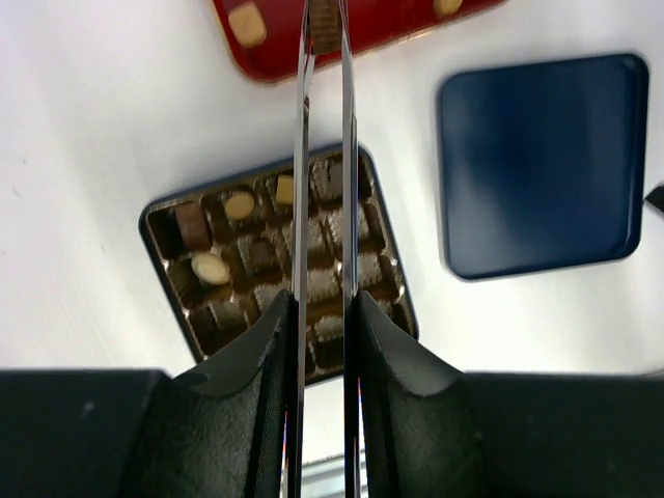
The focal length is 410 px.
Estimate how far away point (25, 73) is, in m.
0.324
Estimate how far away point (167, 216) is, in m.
0.331
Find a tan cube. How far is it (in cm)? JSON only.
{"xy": [245, 20], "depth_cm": 31.3}
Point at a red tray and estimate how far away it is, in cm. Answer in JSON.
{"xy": [379, 21], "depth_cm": 32.9}
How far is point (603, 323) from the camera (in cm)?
41.0
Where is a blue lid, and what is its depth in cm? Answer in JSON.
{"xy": [543, 140], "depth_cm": 36.3}
